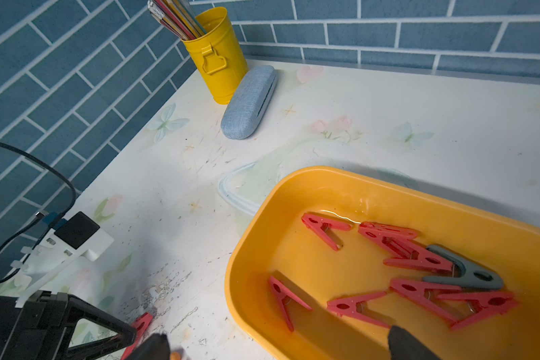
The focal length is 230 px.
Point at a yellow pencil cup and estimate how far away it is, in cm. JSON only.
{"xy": [215, 51], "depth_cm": 38.2}
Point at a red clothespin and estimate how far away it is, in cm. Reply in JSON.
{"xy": [281, 291], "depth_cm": 24.7}
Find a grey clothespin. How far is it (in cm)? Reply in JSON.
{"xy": [474, 276], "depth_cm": 20.5}
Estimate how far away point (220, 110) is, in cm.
46.3
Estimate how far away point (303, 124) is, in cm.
37.4
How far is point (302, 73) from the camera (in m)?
0.437
